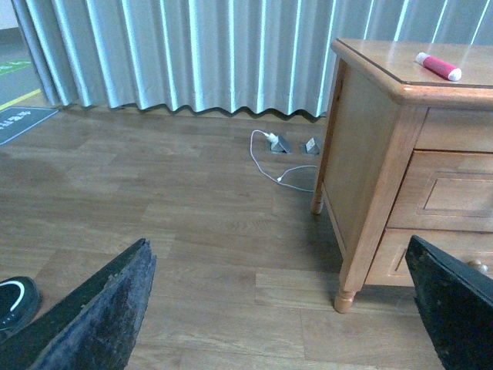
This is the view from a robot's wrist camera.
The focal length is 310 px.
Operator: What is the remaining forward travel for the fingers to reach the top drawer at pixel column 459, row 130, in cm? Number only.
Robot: 33.0
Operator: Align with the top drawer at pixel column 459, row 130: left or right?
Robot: right
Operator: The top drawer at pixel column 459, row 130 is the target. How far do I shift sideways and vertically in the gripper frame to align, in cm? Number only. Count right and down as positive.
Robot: [28.8, 7.4]
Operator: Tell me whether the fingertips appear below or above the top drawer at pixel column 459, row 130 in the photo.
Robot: below
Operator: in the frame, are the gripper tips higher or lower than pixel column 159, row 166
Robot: lower
